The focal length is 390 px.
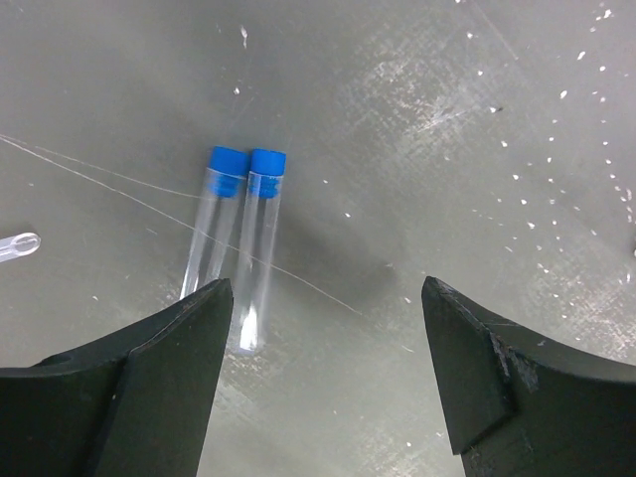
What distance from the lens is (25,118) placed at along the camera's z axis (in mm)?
138

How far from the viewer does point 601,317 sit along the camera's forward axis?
0.189 m

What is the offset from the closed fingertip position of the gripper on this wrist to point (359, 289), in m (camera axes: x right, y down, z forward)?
(0.015, 0.003, 0.021)

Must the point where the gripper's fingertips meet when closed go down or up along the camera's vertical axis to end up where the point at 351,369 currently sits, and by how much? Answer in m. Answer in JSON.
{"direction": "down", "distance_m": 0.041}

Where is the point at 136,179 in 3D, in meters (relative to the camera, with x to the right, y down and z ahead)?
(-0.071, -0.023, 0.148)

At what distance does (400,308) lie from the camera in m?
0.175

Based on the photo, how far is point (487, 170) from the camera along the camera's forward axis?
163mm

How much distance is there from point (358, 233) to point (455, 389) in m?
0.073

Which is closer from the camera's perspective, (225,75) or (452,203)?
(225,75)

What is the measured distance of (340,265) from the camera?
0.545 feet

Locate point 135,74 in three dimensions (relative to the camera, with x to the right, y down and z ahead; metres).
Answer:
(-0.068, -0.059, 0.139)

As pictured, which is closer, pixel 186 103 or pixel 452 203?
pixel 186 103

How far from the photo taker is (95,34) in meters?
0.134

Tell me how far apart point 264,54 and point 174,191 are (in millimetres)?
62

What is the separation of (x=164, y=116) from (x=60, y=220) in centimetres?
5.7

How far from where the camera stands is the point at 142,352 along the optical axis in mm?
80

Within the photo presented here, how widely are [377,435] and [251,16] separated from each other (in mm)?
192

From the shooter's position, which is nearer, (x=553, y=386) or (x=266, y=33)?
(x=553, y=386)

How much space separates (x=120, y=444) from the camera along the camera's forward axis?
7.2 cm

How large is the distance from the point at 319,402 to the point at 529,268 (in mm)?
115

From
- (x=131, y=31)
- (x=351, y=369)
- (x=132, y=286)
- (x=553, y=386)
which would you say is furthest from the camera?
(x=351, y=369)

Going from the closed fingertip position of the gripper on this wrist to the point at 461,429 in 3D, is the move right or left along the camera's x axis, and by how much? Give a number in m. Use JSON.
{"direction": "right", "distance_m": 0.037}

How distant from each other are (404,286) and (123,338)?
11.7 centimetres

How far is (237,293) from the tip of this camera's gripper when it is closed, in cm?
4.0

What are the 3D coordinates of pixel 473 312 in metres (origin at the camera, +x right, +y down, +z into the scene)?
(0.041, 0.020, 0.105)

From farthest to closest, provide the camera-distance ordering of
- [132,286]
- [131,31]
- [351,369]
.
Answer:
[351,369], [132,286], [131,31]

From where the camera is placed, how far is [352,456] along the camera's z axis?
0.630 feet
